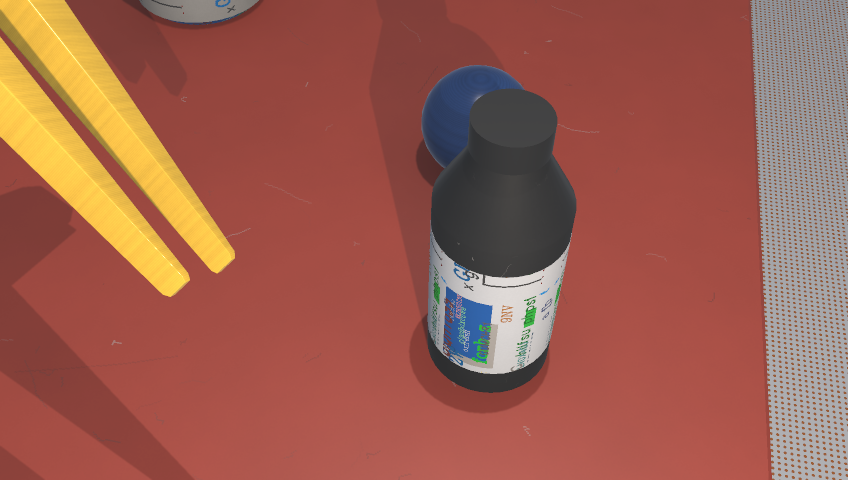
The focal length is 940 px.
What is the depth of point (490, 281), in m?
0.35
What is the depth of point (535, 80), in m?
0.54
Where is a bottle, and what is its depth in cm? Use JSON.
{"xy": [499, 245], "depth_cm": 33.4}
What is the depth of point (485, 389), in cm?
40.3
